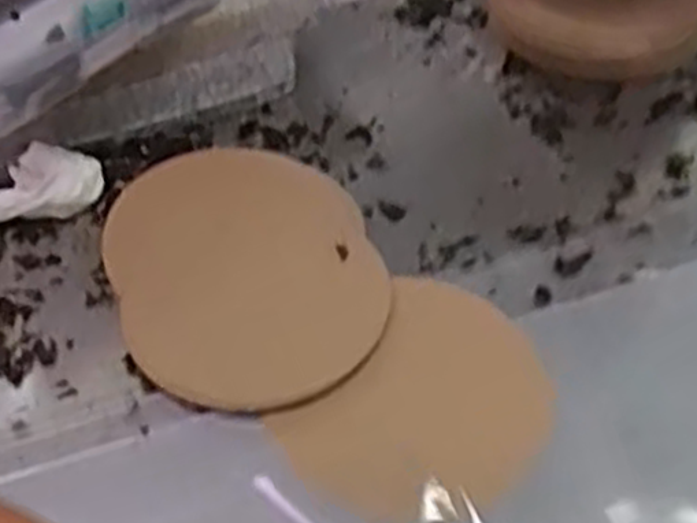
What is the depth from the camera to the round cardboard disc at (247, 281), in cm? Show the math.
Edge pixels: (106, 276), (391, 276)
Actual span across the line of sight ≈ 16.1 cm
Span in pixels = 391 - 106 = 285 px
Focal length ≈ 1090 px
Distance = focal length * actual span / span in pixels = 1090 * 16.1 / 285 = 61.6 cm
